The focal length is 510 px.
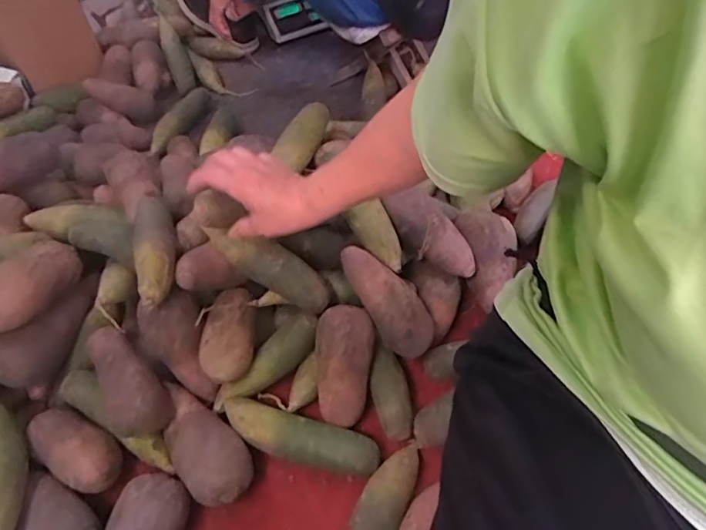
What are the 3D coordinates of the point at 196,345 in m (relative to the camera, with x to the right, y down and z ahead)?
(-0.208, 0.107, 0.681)

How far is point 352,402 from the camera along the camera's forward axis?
641mm

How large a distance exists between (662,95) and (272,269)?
0.519 m

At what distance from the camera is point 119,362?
2.087 feet

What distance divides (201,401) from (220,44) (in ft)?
3.175

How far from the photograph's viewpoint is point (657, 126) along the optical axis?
0.184 meters

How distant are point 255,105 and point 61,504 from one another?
0.874 m

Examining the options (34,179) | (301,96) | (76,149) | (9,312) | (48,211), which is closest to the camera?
(9,312)

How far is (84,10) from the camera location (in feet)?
4.293

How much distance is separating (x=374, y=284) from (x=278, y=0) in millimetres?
1042

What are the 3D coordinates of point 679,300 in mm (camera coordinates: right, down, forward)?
(126, 14, 197)

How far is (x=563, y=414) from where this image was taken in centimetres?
32.1

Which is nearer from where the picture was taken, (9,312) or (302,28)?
(9,312)

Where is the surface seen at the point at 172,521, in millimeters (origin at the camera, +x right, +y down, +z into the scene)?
(-203, 288, 574)

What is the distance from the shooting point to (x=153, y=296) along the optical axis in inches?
24.22

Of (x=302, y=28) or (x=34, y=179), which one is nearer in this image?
(x=34, y=179)

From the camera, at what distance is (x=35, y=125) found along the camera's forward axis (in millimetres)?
1037

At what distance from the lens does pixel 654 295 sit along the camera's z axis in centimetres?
20.3

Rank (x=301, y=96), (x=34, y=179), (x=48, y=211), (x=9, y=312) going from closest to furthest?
1. (x=9, y=312)
2. (x=48, y=211)
3. (x=34, y=179)
4. (x=301, y=96)

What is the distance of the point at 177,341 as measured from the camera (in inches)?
26.24

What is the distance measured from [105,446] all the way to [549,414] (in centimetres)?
53.9

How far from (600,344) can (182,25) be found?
4.453 ft

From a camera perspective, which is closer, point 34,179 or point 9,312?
point 9,312
